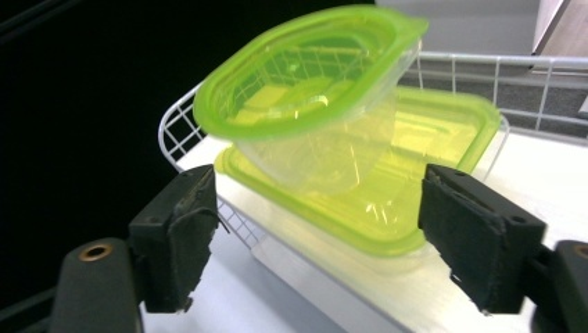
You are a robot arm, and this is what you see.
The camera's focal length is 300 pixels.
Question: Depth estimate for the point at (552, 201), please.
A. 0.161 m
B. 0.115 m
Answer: A.

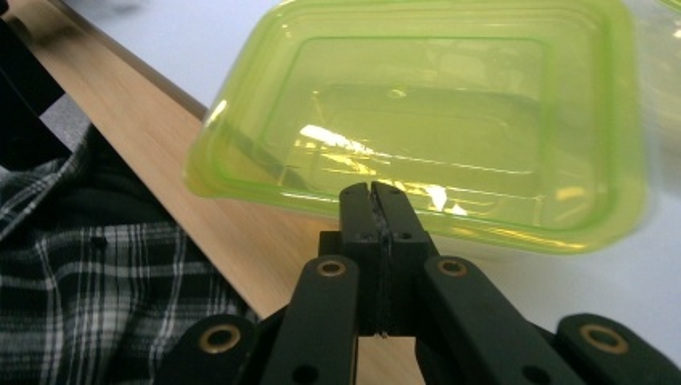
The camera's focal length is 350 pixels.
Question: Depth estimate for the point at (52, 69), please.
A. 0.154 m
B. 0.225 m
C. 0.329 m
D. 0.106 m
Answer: C.

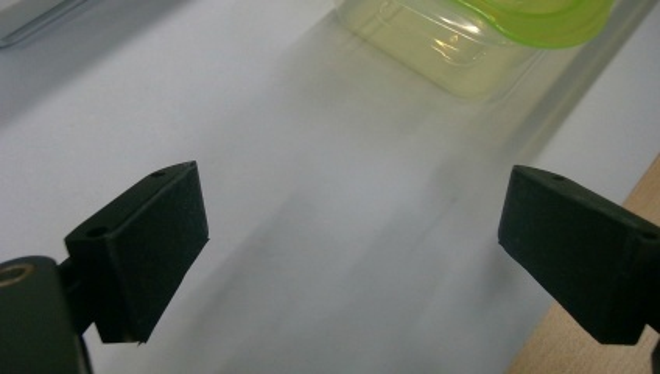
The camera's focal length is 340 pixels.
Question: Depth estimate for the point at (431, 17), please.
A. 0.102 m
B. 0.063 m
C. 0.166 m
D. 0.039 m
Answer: C.

